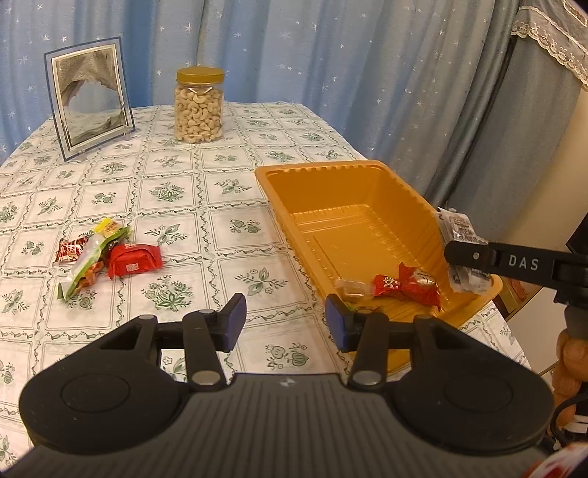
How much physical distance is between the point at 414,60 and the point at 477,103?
15.61 inches

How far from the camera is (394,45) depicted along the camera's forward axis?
70.2 cm

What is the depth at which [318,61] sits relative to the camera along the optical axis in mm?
774

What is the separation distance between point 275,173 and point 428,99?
41.39 inches

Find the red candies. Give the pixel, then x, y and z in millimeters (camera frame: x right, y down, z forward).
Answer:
(404,287), at (128, 59, 273)

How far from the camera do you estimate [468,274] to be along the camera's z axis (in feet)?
0.585

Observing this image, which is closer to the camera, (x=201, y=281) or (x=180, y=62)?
(x=201, y=281)

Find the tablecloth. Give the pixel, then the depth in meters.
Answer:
(221,184), 0.396 meters

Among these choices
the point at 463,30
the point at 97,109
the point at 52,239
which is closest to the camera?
the point at 52,239

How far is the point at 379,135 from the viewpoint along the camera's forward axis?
93.4 centimetres

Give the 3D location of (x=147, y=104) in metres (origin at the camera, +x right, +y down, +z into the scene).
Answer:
(-0.399, -0.367, 0.653)

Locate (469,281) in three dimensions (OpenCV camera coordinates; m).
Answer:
(0.143, 0.038, 0.178)

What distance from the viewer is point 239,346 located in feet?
0.741

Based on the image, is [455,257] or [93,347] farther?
[455,257]

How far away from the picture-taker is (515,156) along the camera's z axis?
0.817 meters

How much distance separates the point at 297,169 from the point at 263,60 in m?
0.555

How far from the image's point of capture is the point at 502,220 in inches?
39.88

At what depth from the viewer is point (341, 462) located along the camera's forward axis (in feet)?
0.116

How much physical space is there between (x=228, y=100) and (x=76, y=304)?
735mm
